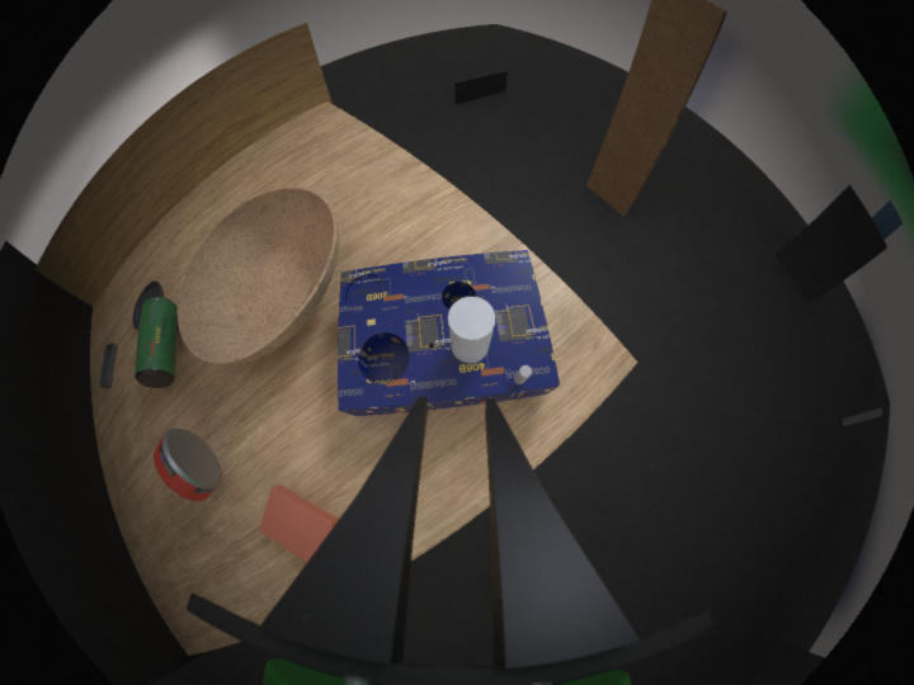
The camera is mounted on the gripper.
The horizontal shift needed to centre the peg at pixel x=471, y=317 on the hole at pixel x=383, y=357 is 7.6 cm.
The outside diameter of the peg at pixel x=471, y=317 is 3.2 cm.
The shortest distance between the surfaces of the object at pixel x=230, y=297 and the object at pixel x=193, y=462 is 9.1 cm.
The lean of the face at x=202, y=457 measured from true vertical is 0 deg.
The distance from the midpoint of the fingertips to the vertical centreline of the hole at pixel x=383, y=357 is 8.8 cm.
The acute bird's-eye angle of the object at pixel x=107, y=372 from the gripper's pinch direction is 81 deg.
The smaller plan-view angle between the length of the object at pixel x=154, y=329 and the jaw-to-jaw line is 69 deg.
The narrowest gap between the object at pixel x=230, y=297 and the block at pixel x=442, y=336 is 0.9 cm.
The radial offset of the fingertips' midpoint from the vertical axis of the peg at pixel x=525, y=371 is 6.2 cm.
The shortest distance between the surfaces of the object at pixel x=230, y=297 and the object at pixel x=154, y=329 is 6.2 cm.
